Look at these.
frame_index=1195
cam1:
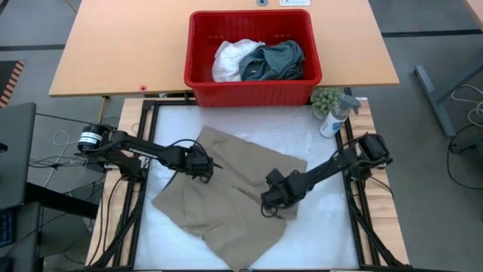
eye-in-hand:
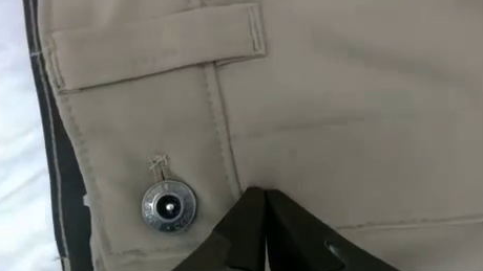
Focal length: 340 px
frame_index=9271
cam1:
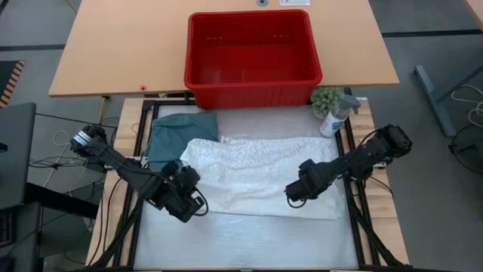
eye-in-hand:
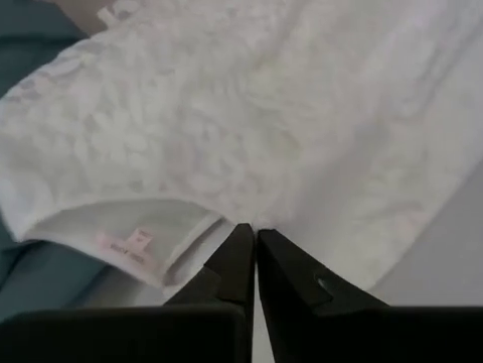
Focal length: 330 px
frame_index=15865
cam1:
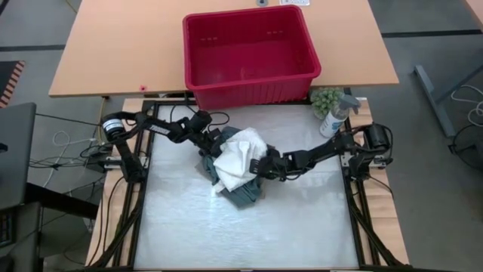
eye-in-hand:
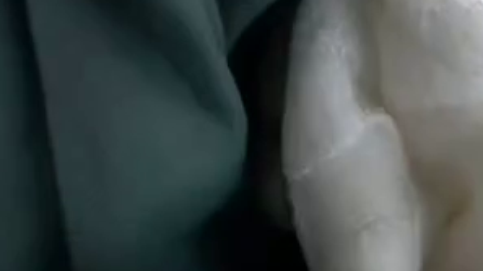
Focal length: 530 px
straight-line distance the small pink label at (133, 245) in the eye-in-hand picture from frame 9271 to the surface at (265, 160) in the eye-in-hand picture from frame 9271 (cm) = 12.3
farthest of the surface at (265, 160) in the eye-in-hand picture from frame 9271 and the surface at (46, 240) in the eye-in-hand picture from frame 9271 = surface at (265, 160) in the eye-in-hand picture from frame 9271
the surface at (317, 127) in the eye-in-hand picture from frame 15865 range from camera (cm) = 7.9
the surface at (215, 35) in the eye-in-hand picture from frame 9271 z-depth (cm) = 29.4
